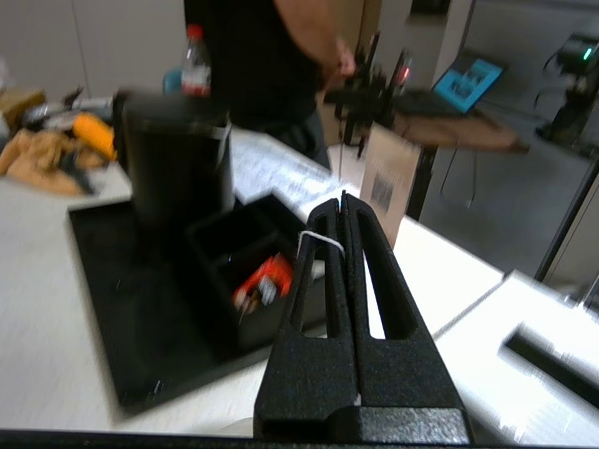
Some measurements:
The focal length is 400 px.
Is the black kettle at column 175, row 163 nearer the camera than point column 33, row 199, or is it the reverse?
The black kettle at column 175, row 163
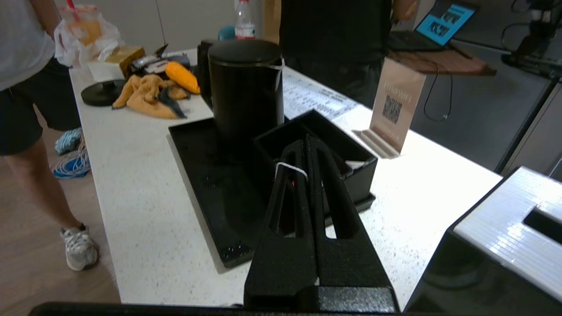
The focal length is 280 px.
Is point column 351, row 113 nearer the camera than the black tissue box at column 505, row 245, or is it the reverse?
The black tissue box at column 505, row 245
